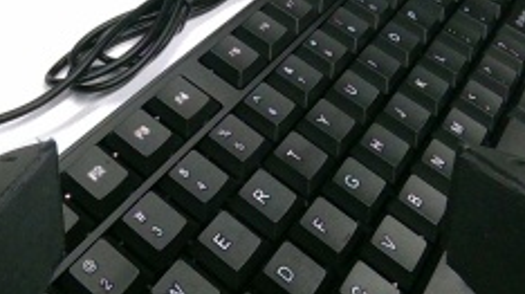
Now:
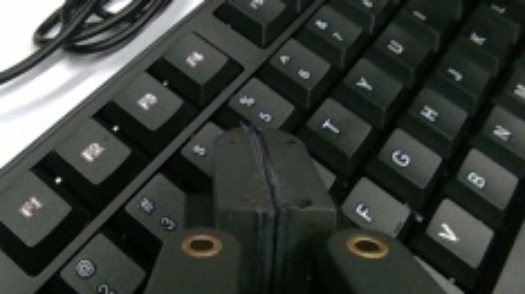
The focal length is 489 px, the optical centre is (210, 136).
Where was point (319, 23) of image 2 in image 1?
[287, 69]
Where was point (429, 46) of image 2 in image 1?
[379, 89]
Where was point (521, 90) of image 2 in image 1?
[456, 127]
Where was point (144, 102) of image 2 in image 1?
[139, 133]
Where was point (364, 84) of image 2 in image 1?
[323, 120]
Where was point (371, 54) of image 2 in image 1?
[330, 96]
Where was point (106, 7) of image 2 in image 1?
[108, 53]
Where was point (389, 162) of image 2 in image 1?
[342, 185]
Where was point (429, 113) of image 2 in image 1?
[377, 144]
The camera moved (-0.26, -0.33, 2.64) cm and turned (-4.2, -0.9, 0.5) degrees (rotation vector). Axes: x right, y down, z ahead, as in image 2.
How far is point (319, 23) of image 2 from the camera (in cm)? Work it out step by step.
In image 1: (287, 69)
Lens distortion: small
Without the rotation = (287, 69) rotated by (4.2, 0.9, -0.5) degrees = (295, 31)
Disparity in x = 295 − 319 = -24 px
Pixels from centre = 295 − 210 = 85 px
Depth = (focal length × move right − pixels from centre × move ahead) / disparity = (489 × (-0.26) − 85 × 2.64) / (-24) = (-127.14 − 224.4) / (-24) = -351.54 / (-24) = 14.6 cm
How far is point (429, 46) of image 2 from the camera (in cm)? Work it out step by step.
In image 1: (379, 89)
Lens distortion: small
Without the rotation = (379, 89) rotated by (4.2, 0.9, -0.5) degrees = (389, 51)
Disparity in x = 389 − 429 = -40 px
Pixels from centre = 389 − 210 = 179 px
Depth = (focal length × move right − pixels from centre × move ahead) / disparity = (489 × (-0.26) − 179 × 2.64) / (-40) = (-127.14 − 472.56) / (-40) = -599.7 / (-40) = 15.0 cm
